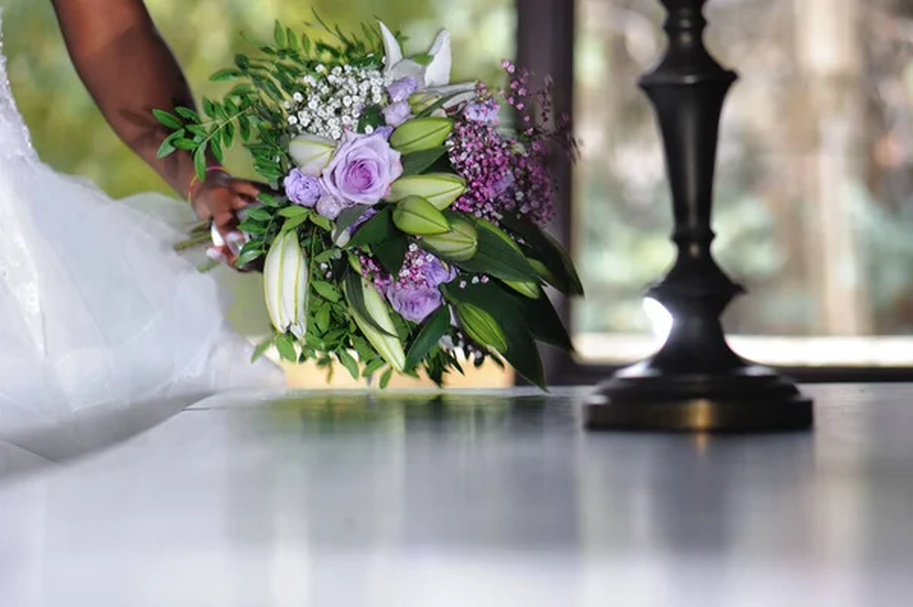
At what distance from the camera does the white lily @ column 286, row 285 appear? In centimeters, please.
about 181.8 cm
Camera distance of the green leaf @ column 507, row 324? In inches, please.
about 73.5 in
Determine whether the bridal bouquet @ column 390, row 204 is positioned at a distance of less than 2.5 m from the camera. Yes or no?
yes
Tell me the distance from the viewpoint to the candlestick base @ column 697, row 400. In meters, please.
about 1.637 m
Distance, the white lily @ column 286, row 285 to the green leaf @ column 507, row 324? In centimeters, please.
about 20.2 cm
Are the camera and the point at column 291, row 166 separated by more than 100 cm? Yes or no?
yes
